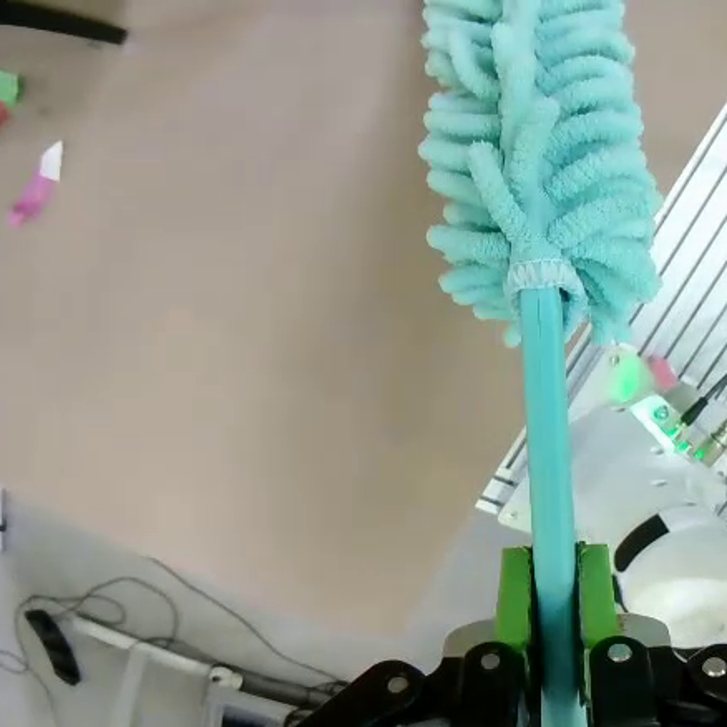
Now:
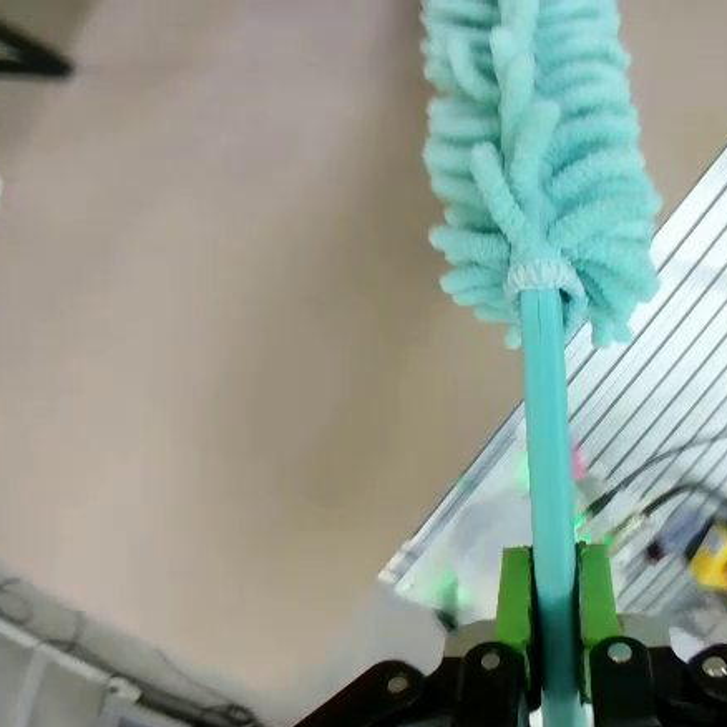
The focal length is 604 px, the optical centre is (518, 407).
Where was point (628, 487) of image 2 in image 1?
[720, 394]
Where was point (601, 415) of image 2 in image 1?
[684, 325]
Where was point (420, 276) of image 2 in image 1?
hidden
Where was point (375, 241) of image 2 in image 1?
hidden
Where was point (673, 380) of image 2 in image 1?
out of view
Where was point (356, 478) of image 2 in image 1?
[453, 396]
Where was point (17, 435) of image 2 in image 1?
[104, 397]
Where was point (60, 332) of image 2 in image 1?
[142, 285]
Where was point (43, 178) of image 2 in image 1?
[111, 139]
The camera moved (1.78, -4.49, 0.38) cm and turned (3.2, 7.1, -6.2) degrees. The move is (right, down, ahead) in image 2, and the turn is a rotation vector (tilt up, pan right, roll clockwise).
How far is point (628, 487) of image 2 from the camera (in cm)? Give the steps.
Match in image 1: (720, 394)
Lens distortion: too large to triangulate
Estimated depth: about 67.4 cm
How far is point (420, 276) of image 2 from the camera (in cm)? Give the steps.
Match in image 1: hidden, so can't triangulate
Estimated depth: about 38.6 cm
